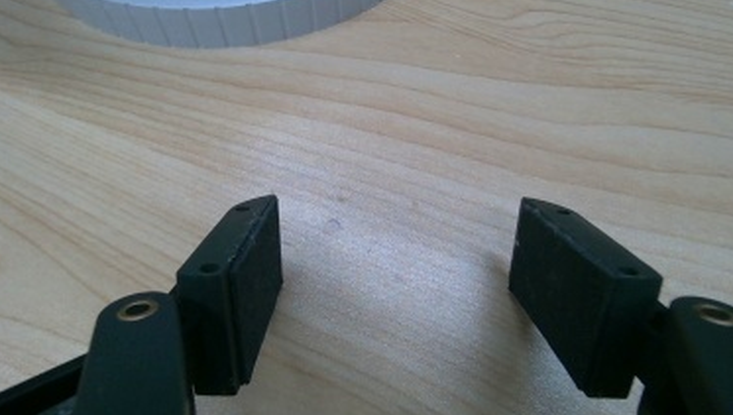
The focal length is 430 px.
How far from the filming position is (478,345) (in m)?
0.134

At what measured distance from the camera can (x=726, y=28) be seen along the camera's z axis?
20.9 cm

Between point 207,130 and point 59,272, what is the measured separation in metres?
0.073

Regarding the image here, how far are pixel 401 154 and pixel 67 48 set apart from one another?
16.5 centimetres

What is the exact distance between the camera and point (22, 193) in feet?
0.520

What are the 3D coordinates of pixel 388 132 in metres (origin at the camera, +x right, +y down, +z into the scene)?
(0.009, -0.030, 0.175)

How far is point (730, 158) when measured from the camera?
171 mm

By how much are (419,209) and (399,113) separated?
0.046 metres

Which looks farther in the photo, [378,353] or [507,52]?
[507,52]

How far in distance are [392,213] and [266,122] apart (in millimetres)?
66

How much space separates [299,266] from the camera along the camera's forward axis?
14.6 cm

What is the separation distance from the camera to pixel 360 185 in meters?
0.162

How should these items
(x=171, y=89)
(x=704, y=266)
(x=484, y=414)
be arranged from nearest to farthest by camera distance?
1. (x=484, y=414)
2. (x=704, y=266)
3. (x=171, y=89)

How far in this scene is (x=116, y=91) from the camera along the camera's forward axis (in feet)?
0.606

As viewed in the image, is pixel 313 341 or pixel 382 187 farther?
pixel 382 187

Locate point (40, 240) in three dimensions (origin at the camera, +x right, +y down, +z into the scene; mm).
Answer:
(-116, 12, 149)

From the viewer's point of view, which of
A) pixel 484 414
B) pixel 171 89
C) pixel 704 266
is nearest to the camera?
pixel 484 414

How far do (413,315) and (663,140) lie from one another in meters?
0.129

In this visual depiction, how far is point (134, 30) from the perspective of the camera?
198 mm

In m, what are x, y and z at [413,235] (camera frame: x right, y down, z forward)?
(0.017, 0.010, 0.152)

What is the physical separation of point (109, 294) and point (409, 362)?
0.101 metres

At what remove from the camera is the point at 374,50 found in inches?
7.80

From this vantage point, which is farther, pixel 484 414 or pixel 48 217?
pixel 48 217
